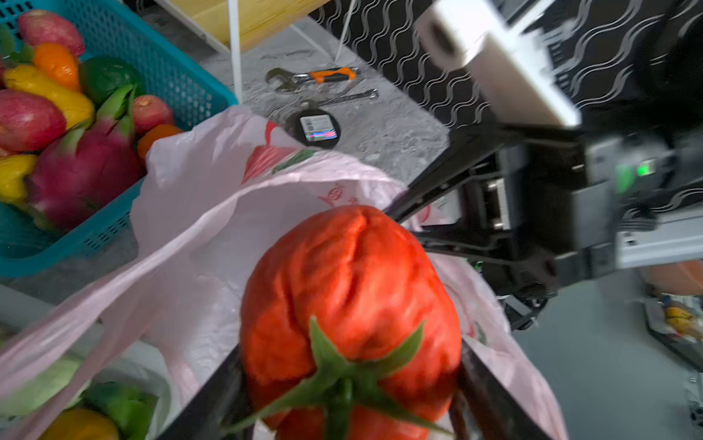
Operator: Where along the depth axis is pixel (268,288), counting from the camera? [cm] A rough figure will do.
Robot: 8
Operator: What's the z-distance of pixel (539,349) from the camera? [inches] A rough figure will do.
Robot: 19
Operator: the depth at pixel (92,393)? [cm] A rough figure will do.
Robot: 27
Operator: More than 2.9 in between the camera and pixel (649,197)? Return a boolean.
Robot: True
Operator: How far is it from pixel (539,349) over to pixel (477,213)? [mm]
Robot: 462
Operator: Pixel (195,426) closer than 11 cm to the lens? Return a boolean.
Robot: True
